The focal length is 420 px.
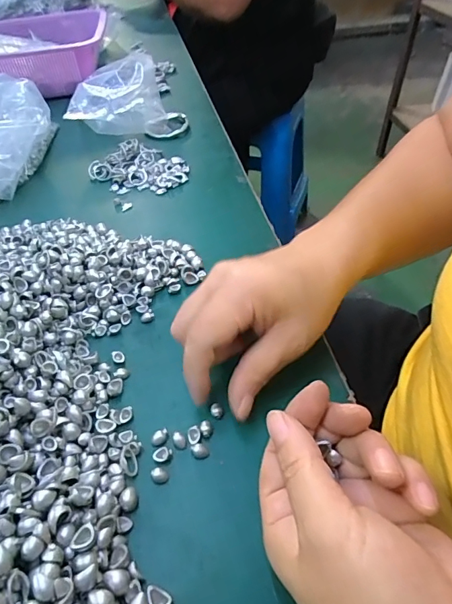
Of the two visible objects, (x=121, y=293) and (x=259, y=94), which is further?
(x=259, y=94)

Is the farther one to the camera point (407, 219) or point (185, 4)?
point (185, 4)

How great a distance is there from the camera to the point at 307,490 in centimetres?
17.7

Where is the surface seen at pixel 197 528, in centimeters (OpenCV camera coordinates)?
(-1.7, 11.7, 22.5)

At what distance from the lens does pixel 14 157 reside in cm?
42.1

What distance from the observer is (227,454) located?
0.249 metres

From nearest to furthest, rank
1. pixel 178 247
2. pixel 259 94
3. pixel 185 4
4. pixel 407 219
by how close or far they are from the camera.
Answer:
pixel 407 219
pixel 178 247
pixel 185 4
pixel 259 94

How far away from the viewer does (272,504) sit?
19.7 cm

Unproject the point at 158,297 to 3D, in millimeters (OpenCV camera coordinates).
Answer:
(-57, -5, 333)

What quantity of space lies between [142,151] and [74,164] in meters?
0.090

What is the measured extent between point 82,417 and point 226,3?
33.84 inches

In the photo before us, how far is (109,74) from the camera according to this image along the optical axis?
500 millimetres

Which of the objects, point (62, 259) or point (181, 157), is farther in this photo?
point (181, 157)

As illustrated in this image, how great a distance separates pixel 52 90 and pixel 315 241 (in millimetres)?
551

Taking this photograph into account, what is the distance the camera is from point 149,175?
448 mm

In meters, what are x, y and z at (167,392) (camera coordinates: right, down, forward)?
(-0.040, 0.058, 0.274)

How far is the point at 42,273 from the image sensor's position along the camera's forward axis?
1.031ft

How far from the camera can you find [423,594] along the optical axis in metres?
0.153

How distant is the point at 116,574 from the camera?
197 mm

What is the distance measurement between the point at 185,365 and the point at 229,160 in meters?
0.304

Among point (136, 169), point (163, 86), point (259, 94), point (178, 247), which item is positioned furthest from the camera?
point (259, 94)

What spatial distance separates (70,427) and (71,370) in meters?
0.041

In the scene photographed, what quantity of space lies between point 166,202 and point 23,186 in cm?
18.0
